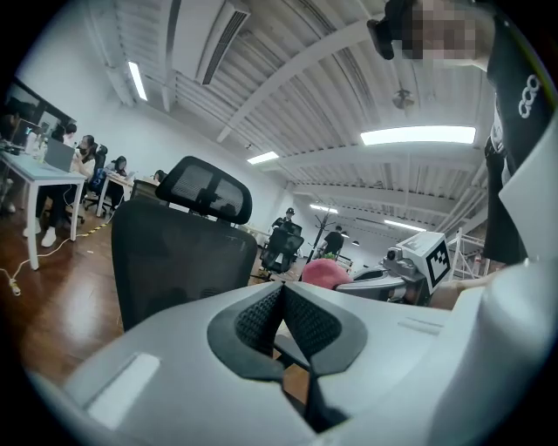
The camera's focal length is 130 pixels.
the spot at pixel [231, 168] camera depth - 361 centimetres.
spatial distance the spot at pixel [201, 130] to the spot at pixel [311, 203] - 434 centimetres.
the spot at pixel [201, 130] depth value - 281 centimetres.
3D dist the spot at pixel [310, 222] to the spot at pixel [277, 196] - 160 centimetres.
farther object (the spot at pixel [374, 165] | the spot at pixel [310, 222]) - The spot at pixel [310, 222].
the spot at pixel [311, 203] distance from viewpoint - 501 centimetres.
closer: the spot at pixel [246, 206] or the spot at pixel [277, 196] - The spot at pixel [246, 206].
